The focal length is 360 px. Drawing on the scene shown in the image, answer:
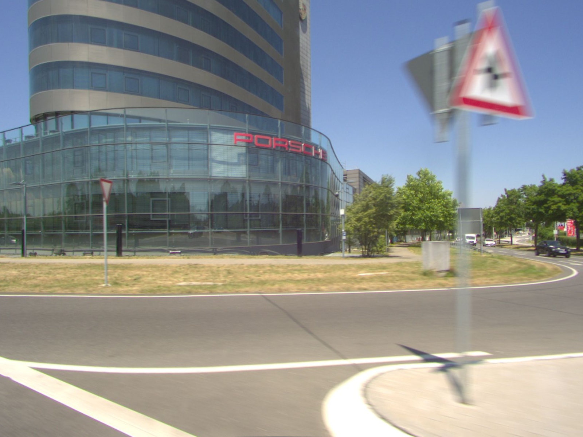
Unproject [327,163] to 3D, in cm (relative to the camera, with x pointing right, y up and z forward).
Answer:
(306, 455, 3099)

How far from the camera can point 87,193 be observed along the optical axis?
78.5 feet

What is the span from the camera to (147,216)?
22666 millimetres

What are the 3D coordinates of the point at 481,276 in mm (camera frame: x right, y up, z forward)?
(7431, -2203, 14314)

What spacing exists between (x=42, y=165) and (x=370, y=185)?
23213 millimetres

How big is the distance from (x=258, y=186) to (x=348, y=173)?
150 feet

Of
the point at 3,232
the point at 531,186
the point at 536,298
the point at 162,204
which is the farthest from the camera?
the point at 531,186

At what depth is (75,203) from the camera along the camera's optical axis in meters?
24.5

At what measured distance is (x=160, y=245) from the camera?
2314 cm

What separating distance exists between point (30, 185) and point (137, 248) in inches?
423

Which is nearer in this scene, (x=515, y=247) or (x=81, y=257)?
(x=81, y=257)

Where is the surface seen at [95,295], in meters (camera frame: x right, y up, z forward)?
(-4.58, -1.74, 8.15)

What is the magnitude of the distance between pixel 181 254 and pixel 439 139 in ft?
70.6

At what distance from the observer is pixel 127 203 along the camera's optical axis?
22410 mm

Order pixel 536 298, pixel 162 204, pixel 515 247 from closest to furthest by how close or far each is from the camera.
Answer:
pixel 536 298
pixel 162 204
pixel 515 247

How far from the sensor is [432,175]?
224 ft

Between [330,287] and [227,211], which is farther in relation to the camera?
[227,211]

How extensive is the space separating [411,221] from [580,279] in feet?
176

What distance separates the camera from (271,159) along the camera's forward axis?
25636 millimetres

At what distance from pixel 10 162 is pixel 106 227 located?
11.0 meters

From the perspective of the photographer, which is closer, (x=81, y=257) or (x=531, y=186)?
(x=81, y=257)

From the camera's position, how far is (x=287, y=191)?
27092 millimetres

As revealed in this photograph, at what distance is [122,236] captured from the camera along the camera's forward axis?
69.1ft
